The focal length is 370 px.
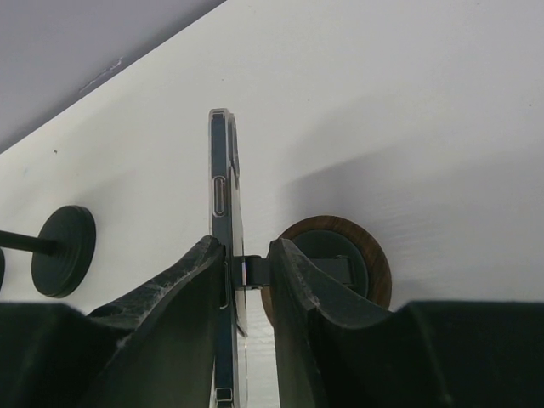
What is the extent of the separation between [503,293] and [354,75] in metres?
0.184

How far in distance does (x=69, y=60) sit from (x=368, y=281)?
0.479 meters

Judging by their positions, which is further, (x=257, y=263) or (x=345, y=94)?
(x=345, y=94)

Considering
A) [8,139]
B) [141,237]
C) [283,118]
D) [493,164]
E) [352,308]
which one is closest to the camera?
[352,308]

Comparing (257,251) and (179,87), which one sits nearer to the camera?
(257,251)

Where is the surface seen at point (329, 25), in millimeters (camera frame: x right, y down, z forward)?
(49, -155, 319)

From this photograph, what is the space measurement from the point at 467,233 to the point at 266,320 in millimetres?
146

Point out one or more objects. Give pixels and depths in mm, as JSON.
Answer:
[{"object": "phone", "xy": [222, 188], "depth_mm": 164}]

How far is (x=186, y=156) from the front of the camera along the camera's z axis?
36.8 cm

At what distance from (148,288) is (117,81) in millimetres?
470

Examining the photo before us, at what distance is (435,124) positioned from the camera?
0.815ft

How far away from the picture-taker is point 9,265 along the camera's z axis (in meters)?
0.502

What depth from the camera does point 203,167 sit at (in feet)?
1.151

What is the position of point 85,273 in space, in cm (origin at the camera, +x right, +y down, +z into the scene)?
(-21.0, 7.8, 40.0)

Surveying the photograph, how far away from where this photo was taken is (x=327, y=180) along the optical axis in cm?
27.8

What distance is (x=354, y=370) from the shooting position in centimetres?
4.6

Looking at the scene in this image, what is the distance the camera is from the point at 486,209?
0.219 meters

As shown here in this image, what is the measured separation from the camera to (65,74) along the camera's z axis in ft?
1.637
